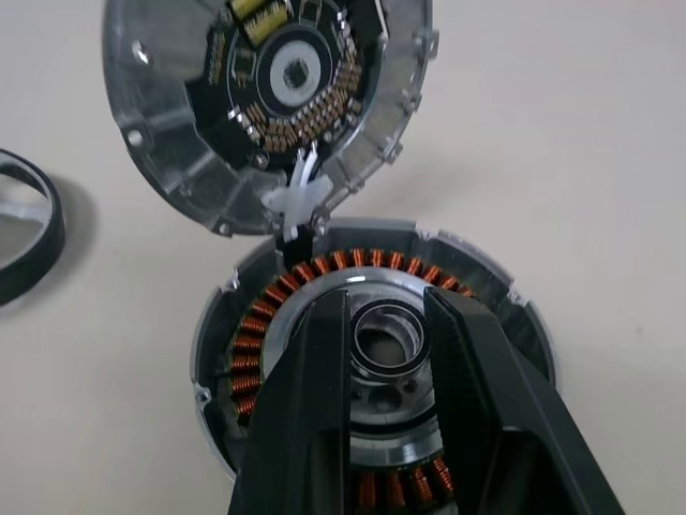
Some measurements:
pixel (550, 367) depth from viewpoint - 10.9 cm.
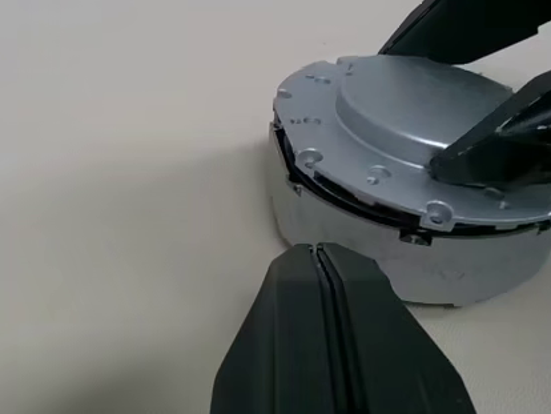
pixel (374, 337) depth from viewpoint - 6.4 cm.
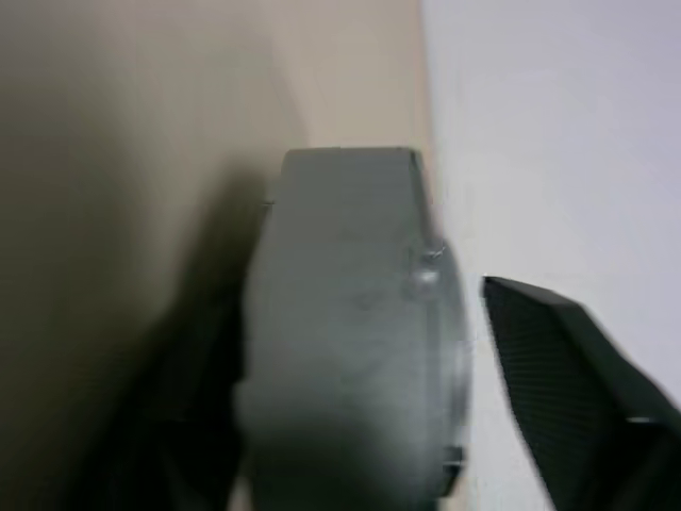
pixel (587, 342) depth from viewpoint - 6.8 cm.
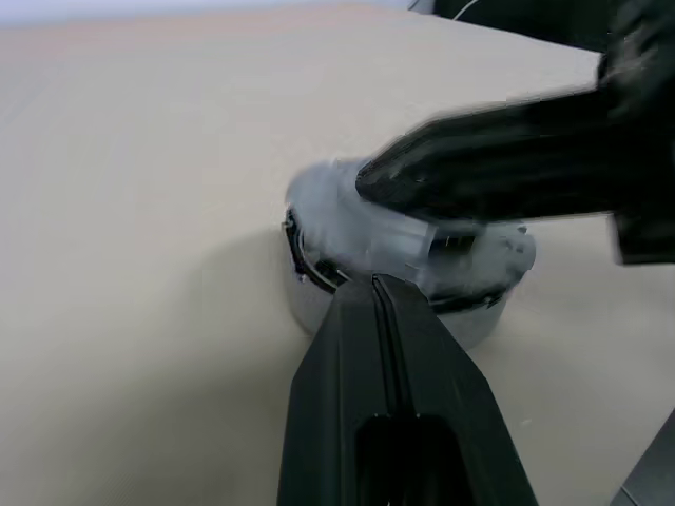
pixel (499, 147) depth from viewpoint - 10.2 cm.
